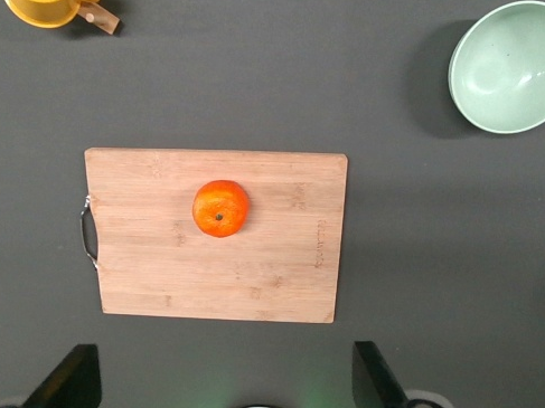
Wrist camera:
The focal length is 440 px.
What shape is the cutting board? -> The cutting board is a rectangle with slightly rounded corners.
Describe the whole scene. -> A wooden cutting board with a metal handle lies on a dark grey surface, with an orange fruit resting on it. A pale green bowl is partly visible at the top right, and part of a yellow object with a wooden handle shows at the top left. The dark tips of a gripper appear along the bottom edge.
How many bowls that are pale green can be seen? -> Just one.
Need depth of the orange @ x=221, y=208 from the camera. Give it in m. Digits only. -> 0.50
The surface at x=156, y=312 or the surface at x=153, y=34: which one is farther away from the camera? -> surface at x=156, y=312
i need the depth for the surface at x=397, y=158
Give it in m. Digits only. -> 0.55
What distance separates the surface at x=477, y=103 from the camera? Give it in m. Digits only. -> 0.51
